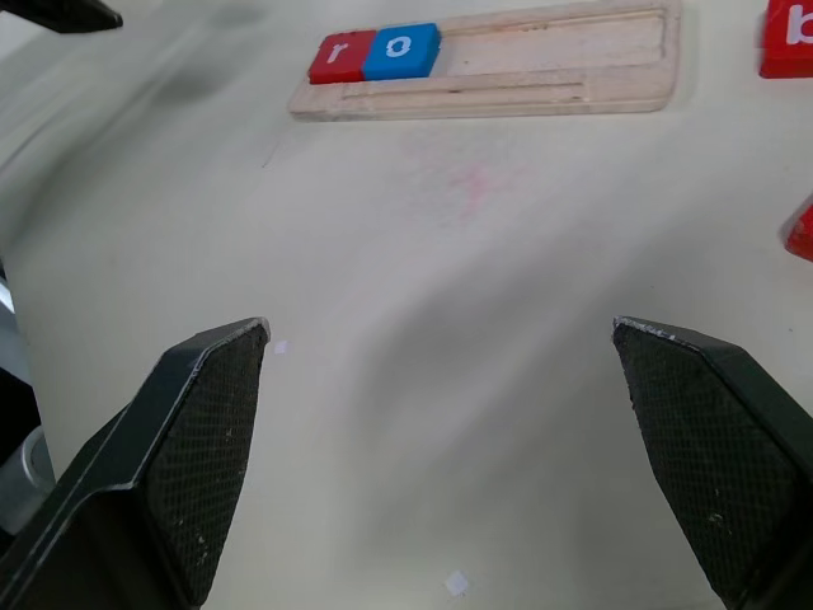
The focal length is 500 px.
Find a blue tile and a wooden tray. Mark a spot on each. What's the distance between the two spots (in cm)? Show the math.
Blue tile: at (402, 51), depth ≈ 23.1 cm
Wooden tray: at (586, 57), depth ≈ 19.7 cm
Offset in the image plane ≈ 7.6 cm
Depth offset = 23.1 - 19.7 = 3.4 cm
Straight-line distance = √(offset in the image plane² + depth offset²) = √(7.6² + 3.4²) = 8.3 cm
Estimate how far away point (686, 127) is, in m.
0.163
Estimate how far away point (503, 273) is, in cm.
16.1
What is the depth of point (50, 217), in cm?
28.3
